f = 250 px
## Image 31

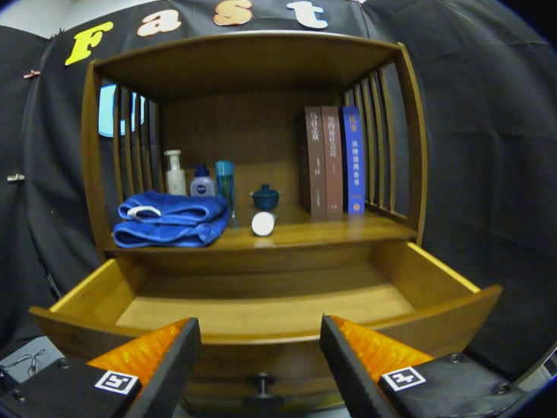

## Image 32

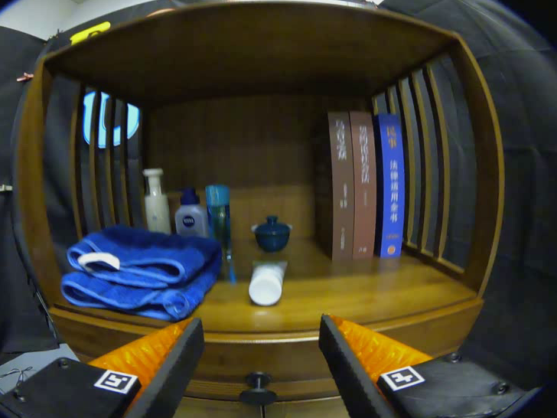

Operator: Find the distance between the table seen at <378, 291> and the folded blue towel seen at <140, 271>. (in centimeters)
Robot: 27.7
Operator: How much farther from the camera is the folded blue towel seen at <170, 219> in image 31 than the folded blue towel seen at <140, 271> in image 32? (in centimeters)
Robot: 12.9
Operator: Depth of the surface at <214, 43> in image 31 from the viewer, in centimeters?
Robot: 30.9
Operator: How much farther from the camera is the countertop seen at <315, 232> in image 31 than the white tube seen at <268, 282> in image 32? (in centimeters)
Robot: 16.6
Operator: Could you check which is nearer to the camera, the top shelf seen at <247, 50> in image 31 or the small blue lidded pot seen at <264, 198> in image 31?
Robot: top shelf
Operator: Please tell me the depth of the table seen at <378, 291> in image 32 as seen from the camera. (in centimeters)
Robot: 27.0
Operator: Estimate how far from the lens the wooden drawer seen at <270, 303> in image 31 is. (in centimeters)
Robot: 38.8
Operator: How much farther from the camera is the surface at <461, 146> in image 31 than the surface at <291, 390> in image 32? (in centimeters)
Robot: 51.6
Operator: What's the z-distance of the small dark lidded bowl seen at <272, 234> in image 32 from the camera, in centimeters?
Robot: 42.9
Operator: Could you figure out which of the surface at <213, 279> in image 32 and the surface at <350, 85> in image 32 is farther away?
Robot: surface at <350, 85> in image 32
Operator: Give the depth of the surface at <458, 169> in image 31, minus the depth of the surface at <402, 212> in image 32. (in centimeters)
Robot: 36.5
